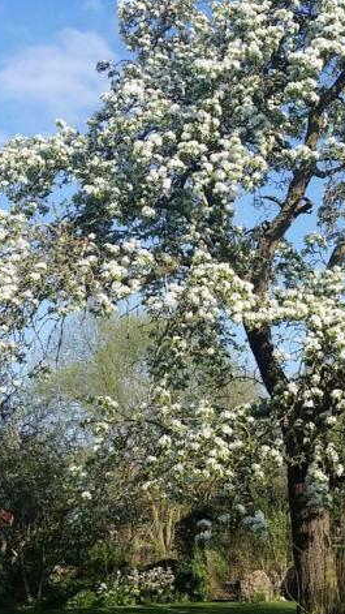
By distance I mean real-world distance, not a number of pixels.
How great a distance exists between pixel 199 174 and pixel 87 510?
7.53m

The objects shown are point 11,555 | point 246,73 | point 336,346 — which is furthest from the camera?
point 11,555

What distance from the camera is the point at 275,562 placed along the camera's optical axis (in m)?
23.9

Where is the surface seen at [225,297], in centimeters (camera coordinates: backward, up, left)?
(-1368, 13, -74)

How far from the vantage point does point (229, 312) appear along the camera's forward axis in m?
13.8

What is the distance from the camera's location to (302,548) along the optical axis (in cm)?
1593

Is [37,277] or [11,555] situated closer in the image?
[37,277]

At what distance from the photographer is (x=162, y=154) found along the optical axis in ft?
51.6

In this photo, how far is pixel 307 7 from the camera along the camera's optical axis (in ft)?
54.4

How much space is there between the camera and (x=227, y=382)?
1655 cm

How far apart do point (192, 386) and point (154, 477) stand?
4.07m

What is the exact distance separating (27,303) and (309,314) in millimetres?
4265

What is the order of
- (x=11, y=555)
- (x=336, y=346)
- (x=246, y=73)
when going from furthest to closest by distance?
(x=11, y=555), (x=246, y=73), (x=336, y=346)

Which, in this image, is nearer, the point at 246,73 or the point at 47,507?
the point at 246,73

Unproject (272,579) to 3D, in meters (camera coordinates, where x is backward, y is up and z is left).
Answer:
(-23.75, -6.54, -2.41)

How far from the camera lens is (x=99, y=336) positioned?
111 ft

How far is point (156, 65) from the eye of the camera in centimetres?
1713

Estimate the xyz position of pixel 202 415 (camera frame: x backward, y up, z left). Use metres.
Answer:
(-14.71, -1.60, -0.44)

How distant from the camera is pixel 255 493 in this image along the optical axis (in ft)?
51.7

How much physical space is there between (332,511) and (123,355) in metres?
14.9

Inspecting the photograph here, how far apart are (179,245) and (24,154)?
2981 mm

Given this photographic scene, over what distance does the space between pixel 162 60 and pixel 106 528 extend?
11.5 meters

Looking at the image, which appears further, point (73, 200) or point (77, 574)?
point (77, 574)
